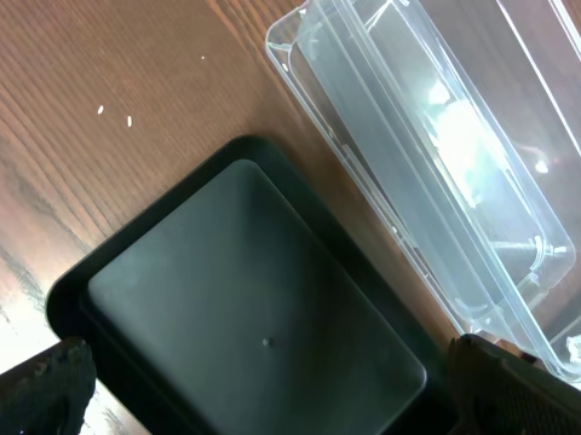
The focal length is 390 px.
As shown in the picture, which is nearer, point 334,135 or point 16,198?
point 16,198

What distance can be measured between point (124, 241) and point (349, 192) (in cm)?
18.1

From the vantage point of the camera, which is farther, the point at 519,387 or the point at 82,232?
the point at 82,232

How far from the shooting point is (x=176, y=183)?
295mm

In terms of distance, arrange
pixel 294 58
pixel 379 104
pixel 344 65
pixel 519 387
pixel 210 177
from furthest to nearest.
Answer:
1. pixel 294 58
2. pixel 210 177
3. pixel 344 65
4. pixel 379 104
5. pixel 519 387

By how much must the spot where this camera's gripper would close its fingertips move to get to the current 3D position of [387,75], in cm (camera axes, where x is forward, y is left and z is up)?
(13.4, -6.2, 11.6)

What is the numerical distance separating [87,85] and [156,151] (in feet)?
0.228

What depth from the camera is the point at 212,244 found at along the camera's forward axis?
0.296 metres

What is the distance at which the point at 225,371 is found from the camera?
0.295 m

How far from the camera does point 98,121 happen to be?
0.283 m

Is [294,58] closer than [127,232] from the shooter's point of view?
No

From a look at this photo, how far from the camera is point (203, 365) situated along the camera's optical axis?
29.1 centimetres

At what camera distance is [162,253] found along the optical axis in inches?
11.30

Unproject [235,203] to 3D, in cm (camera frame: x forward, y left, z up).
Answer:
(30.2, 4.3, 1.1)

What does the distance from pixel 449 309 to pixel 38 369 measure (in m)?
0.336

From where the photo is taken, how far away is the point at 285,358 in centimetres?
30.7

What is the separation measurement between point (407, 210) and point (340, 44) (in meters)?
0.145

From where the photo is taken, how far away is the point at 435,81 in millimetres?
358

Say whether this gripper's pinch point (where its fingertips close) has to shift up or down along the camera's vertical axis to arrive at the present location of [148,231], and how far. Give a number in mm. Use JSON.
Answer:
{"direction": "up", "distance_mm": 24}

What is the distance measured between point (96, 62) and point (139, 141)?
0.067 m

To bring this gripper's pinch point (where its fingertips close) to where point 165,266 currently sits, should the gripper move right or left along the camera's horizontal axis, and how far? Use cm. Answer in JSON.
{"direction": "left", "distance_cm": 8.7}

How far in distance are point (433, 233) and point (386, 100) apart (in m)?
0.138

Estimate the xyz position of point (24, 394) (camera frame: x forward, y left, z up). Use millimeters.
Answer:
(70, 50, -33)

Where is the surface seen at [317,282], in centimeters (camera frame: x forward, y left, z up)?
(31.7, -2.1, -5.2)

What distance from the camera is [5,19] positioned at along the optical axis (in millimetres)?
269

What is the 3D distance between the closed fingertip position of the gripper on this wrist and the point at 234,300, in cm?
20.9

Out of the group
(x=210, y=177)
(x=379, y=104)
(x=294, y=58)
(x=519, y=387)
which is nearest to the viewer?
(x=519, y=387)
